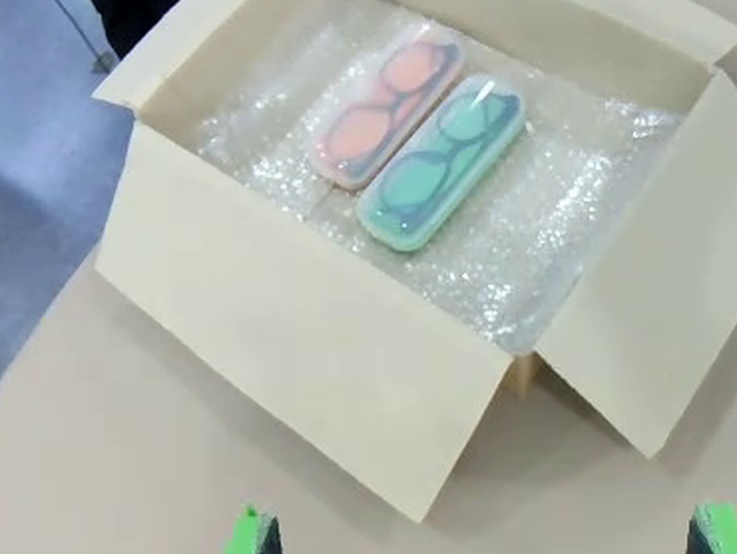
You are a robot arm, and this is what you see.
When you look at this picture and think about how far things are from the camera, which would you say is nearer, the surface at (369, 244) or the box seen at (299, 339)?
The box seen at (299, 339).
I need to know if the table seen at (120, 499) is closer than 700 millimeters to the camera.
Yes.
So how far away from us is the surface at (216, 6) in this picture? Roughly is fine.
Approx. 584 millimeters.
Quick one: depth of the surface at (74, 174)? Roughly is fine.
Approx. 1899 millimeters.
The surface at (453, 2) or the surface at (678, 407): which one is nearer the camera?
The surface at (678, 407).
